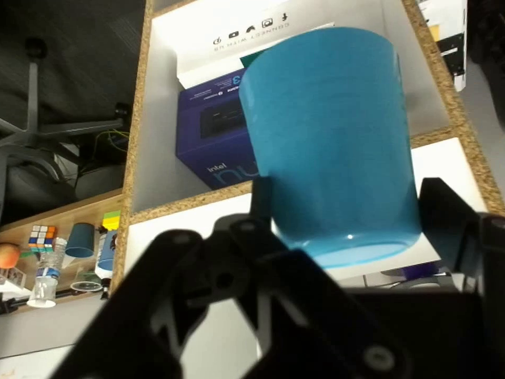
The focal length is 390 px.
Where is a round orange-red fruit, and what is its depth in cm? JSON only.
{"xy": [6, 255], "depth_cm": 108.7}
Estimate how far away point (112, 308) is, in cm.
8.7
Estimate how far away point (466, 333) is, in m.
0.083
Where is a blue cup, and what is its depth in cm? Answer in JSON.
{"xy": [330, 121], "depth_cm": 14.9}
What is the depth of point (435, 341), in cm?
8.1
